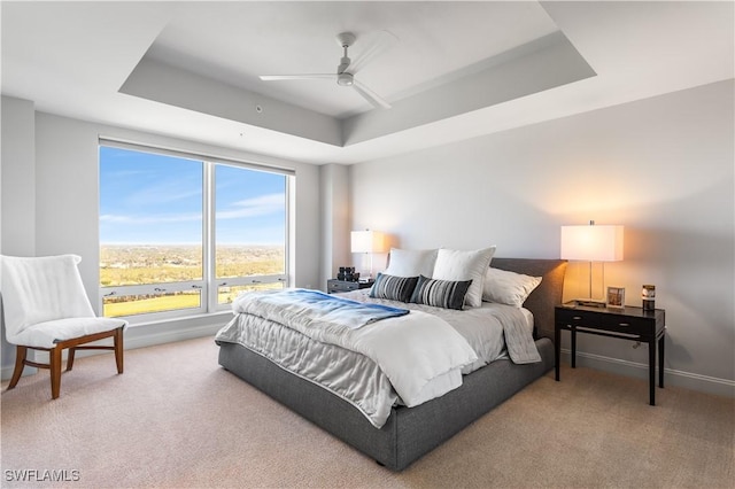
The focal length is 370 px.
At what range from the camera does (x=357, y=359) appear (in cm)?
209

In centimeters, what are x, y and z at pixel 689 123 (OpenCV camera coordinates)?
(254, -96, 291)

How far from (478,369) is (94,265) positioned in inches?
153

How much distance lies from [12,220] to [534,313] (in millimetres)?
4740

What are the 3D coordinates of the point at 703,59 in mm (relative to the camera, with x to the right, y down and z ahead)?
(2215, -1223, 2432)

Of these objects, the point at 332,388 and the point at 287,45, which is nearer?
the point at 332,388

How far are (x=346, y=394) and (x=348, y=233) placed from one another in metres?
3.90

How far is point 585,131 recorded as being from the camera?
3434mm

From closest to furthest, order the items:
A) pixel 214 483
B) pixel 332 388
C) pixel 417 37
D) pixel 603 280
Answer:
1. pixel 214 483
2. pixel 332 388
3. pixel 417 37
4. pixel 603 280

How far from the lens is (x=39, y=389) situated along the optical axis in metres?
2.89

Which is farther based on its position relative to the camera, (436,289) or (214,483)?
(436,289)

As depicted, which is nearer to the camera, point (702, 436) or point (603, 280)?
point (702, 436)

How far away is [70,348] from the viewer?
3.02 m

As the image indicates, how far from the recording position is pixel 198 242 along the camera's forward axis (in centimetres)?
469

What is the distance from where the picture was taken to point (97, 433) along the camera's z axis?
7.40 feet

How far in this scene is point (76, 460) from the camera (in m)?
1.98

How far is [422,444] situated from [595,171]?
287 centimetres

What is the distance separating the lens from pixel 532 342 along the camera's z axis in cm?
304

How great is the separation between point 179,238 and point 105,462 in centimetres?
298

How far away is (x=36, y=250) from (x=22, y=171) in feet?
2.49

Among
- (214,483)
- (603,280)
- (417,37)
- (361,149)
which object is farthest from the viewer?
(361,149)

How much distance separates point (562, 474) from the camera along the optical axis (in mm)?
1862

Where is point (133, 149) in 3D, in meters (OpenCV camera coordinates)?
(-2.60, -1.06, 4.11)
